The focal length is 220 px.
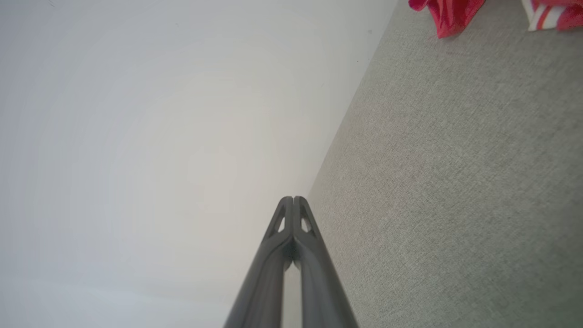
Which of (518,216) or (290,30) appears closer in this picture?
(518,216)

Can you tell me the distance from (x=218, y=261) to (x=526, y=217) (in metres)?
0.868

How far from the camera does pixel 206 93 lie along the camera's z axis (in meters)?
0.544

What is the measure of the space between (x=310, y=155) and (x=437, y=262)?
0.519 meters

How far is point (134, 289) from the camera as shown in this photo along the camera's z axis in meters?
0.828

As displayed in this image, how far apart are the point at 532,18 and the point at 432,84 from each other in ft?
0.247

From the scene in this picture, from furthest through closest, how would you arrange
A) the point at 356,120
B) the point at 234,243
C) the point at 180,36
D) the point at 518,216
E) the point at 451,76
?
the point at 234,243 > the point at 180,36 > the point at 356,120 > the point at 451,76 > the point at 518,216

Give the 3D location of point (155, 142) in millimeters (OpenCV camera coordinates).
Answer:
(-352, -54, 583)

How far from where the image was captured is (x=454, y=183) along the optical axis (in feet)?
0.505

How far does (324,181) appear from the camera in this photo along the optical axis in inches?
15.09

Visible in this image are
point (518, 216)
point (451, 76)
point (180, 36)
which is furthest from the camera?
point (180, 36)

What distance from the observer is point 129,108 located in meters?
0.535

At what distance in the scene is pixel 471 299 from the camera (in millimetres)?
129

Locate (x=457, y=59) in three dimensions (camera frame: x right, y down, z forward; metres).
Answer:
(0.133, -0.083, 0.175)

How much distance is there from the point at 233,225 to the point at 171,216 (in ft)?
0.642

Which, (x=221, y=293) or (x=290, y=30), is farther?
(x=221, y=293)

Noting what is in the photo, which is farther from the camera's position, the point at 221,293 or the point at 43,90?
the point at 221,293

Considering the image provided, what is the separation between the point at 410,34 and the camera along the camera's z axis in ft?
0.823

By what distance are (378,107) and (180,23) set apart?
45.6cm

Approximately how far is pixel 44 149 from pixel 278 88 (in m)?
0.627

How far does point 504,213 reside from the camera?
122 millimetres

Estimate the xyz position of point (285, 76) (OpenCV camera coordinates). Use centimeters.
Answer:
(-1.3, -21.4, 55.4)

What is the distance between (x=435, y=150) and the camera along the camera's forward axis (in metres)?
0.175
